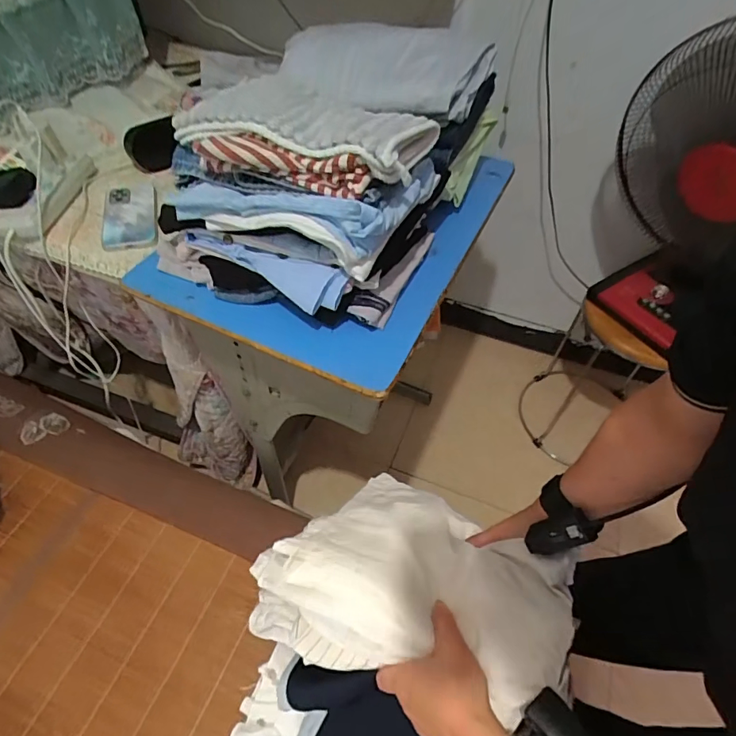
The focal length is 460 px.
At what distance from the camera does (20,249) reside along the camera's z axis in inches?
28.68

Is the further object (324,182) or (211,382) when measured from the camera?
(211,382)

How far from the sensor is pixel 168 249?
0.645 meters

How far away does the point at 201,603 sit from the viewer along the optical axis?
2.288ft

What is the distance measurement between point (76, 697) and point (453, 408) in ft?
3.919

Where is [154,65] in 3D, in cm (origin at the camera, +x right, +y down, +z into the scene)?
(-47.2, -66.9, 102.7)

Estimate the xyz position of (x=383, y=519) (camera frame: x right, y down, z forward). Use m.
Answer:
(0.018, 0.173, 0.533)

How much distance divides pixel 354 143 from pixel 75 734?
79.1 cm

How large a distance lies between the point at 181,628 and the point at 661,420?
2.231ft

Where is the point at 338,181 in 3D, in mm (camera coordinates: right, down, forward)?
(-31, -192, 477)

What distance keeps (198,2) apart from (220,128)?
0.717m

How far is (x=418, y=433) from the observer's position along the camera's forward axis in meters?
1.527

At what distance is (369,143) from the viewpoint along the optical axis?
1.494 feet

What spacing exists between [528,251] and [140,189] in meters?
1.061

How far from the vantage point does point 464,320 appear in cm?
161.6

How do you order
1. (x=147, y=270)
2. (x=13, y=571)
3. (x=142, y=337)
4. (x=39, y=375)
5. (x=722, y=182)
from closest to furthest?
(x=147, y=270)
(x=13, y=571)
(x=722, y=182)
(x=142, y=337)
(x=39, y=375)

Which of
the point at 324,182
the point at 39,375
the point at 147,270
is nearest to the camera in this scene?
the point at 324,182

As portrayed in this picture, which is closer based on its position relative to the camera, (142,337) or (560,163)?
(142,337)

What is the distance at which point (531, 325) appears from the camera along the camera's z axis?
159.6cm

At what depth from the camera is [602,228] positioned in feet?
4.135

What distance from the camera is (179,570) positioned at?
72.2cm

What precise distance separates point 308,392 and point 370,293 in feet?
0.681

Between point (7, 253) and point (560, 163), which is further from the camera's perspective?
point (560, 163)
